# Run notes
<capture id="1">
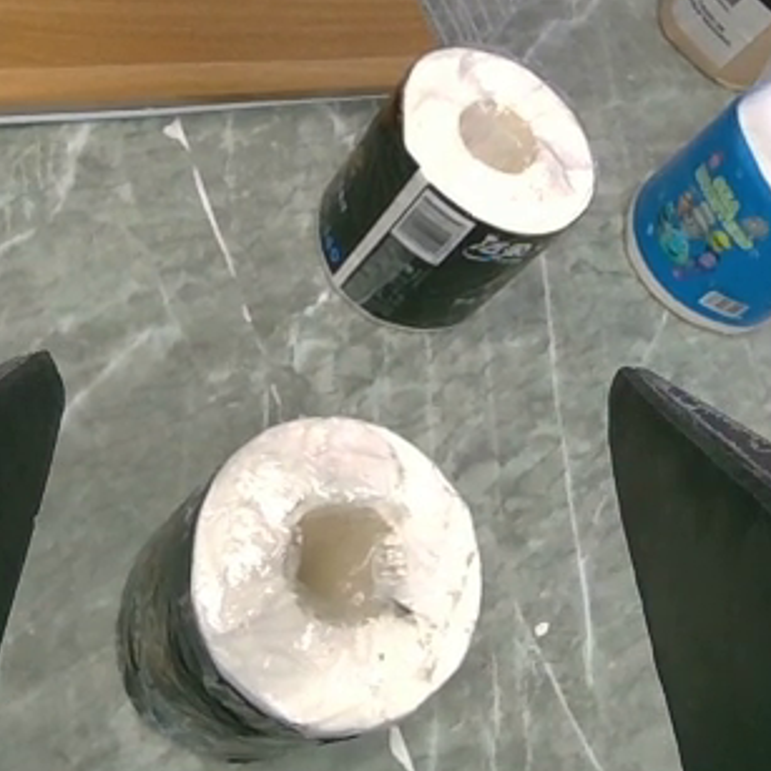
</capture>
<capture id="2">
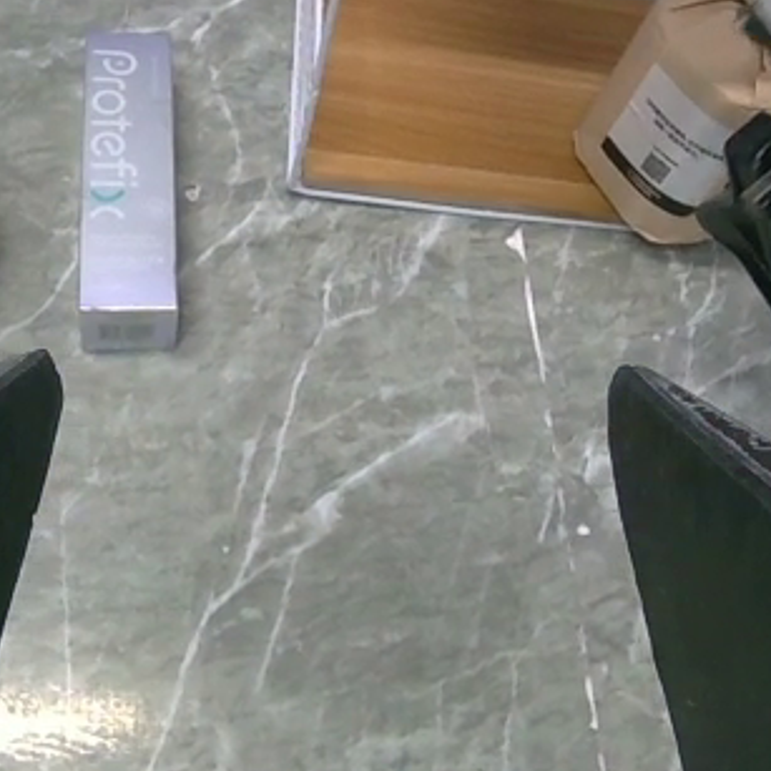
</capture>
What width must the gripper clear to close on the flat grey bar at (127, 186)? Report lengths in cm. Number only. 4.3
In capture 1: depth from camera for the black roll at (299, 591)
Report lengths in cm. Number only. 29.8
